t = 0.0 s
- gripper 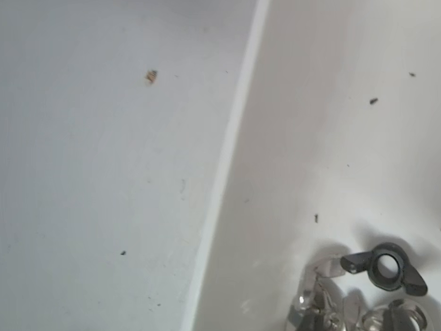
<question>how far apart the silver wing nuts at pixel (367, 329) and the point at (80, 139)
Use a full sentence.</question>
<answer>The segment joining the silver wing nuts at pixel (367, 329) and the point at (80, 139) has a length of 21.5 centimeters.</answer>
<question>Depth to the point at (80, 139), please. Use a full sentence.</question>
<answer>In camera coordinates, the point at (80, 139) has a depth of 25.7 centimeters.</answer>
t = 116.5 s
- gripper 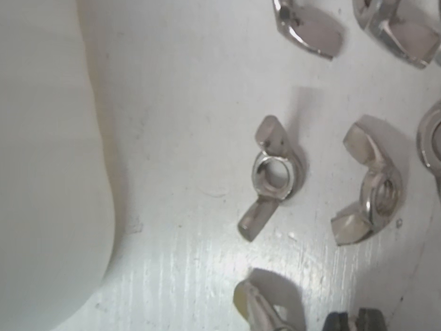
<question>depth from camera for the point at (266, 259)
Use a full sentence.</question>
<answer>The photo places the point at (266, 259) at a depth of 10.4 centimeters.</answer>
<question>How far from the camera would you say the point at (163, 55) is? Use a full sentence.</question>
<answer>From where the picture was taken, the point at (163, 55) is about 11.0 centimeters away.</answer>
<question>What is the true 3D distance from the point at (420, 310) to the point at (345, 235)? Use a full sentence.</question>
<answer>The distance from the point at (420, 310) to the point at (345, 235) is 3.0 centimeters.</answer>
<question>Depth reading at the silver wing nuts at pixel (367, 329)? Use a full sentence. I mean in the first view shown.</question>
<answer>The silver wing nuts at pixel (367, 329) sits 14.3 centimeters from the camera.</answer>
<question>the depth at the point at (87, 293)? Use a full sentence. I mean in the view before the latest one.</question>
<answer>The z-distance from the camera to the point at (87, 293) is 25.2 centimeters.</answer>
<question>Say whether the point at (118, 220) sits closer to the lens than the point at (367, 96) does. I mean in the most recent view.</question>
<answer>No.</answer>
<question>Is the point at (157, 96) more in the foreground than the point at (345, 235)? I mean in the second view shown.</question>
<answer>No.</answer>
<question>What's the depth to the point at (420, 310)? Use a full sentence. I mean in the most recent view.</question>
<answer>From the lens, the point at (420, 310) is about 8.3 centimeters away.</answer>
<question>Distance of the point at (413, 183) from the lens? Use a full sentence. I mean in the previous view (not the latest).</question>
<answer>The depth at the point at (413, 183) is 13.0 centimeters.</answer>
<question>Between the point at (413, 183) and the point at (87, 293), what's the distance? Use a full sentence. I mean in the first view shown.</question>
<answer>The vector from the point at (413, 183) to the point at (87, 293) has a length of 21.9 centimeters.</answer>
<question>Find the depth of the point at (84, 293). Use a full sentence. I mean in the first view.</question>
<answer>The depth at the point at (84, 293) is 25.5 centimeters.</answer>
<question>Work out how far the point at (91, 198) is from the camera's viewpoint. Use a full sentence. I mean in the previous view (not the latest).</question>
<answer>The estimated depth of the point at (91, 198) from the camera is 25.1 centimeters.</answer>
